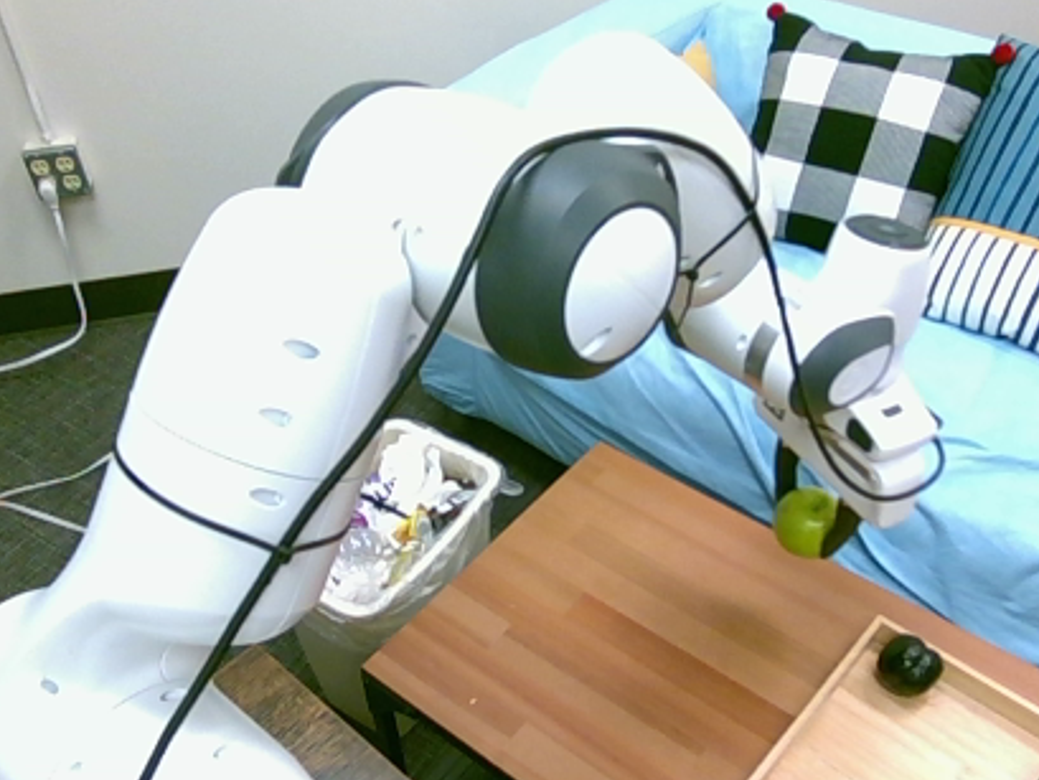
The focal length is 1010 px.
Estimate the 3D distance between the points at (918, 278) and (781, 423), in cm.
23.2
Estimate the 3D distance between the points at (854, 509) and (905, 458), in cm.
8.8
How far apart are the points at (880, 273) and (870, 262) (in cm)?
1.1
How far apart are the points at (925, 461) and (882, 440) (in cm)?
5.5
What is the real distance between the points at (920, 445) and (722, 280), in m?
0.36
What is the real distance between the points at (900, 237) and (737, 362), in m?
0.15
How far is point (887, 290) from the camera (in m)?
0.78
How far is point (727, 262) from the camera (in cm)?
58.0
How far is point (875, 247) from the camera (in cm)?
77.9
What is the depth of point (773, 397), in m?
0.81
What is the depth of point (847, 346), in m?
0.76
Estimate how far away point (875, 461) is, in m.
0.87
